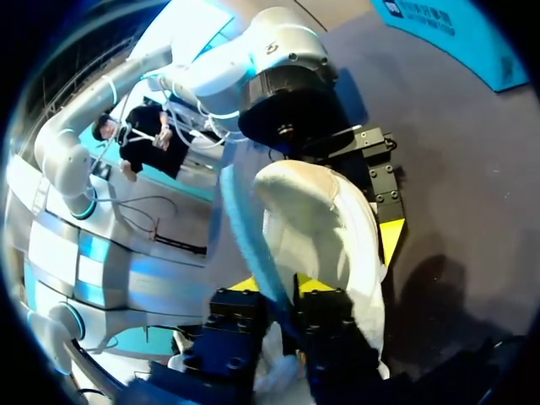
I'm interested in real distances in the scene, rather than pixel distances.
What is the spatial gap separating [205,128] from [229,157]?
7.043 ft

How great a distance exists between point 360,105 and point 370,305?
0.255 metres

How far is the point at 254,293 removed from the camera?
0.281 feet

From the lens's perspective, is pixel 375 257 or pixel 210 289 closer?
pixel 375 257

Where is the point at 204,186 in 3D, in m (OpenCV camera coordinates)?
(-0.625, -0.176, 1.340)

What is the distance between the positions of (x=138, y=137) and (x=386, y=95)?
1358 mm

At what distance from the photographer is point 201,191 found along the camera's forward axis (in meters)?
2.353

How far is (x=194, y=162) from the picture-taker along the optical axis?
3.930 ft

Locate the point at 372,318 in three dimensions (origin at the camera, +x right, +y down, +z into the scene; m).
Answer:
(0.046, 0.056, 0.068)

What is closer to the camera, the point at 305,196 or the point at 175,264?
the point at 305,196

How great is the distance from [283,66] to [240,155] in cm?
36.3

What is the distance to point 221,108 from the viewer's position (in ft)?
0.801

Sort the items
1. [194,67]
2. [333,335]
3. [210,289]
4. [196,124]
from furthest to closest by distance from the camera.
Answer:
[196,124], [210,289], [194,67], [333,335]

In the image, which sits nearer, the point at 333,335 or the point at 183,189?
the point at 333,335

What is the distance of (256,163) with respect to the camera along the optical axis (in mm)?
364

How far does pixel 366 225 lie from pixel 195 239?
2.346 metres

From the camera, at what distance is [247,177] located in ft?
1.217

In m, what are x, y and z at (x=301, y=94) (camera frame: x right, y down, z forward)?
(0.012, -0.067, 0.090)

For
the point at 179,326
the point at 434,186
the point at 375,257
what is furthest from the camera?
the point at 179,326

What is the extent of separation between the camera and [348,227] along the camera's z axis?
0.304 ft

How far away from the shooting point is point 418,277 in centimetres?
11.3

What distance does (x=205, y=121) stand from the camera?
7.019 ft

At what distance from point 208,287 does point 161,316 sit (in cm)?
42.1
